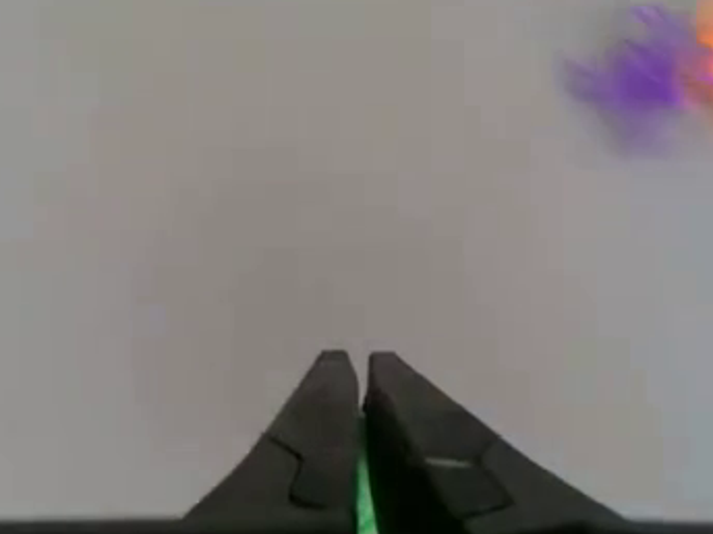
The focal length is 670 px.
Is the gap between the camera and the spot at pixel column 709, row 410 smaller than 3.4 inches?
no
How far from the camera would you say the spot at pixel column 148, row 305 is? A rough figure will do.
Depth: 6 inches.
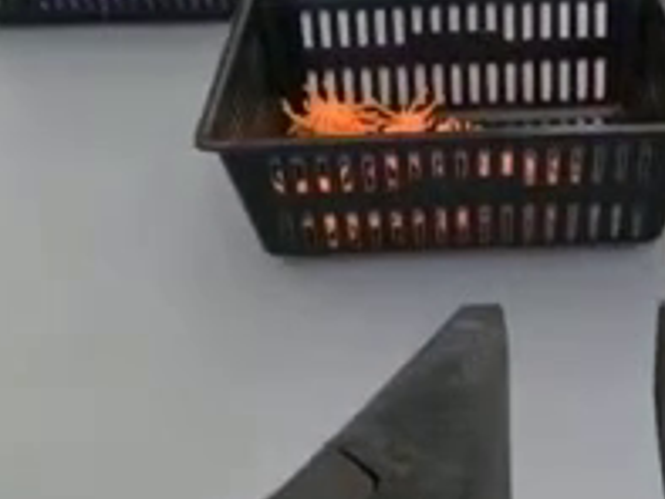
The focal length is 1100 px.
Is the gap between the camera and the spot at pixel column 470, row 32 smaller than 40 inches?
yes
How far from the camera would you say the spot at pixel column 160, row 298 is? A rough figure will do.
Depth: 14 inches.
